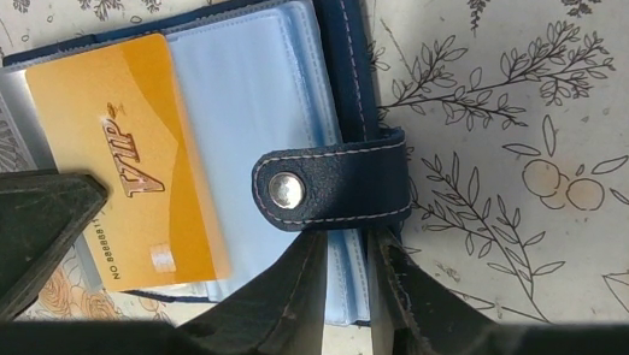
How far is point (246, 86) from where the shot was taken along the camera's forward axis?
0.150 m

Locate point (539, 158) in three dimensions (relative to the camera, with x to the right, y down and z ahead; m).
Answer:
(0.054, -0.005, 0.121)

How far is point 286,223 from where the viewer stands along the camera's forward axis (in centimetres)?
13.5

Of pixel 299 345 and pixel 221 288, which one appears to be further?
pixel 221 288

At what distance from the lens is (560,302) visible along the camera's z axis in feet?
0.423

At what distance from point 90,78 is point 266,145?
0.068m

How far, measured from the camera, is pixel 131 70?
0.169 metres

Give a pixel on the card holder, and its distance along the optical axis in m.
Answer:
[350,46], 0.136 m

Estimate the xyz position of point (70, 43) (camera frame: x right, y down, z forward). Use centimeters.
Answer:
(-9.3, -5.1, 20.4)

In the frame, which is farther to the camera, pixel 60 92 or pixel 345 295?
pixel 60 92

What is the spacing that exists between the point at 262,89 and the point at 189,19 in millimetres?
42

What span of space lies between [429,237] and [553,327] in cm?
11.3

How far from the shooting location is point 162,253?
188 millimetres

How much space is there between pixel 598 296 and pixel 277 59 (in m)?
0.102

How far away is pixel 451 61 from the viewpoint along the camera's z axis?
12.7 cm

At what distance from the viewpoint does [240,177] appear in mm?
163

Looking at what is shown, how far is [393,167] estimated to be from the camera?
0.420ft

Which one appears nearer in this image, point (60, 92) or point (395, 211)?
point (395, 211)
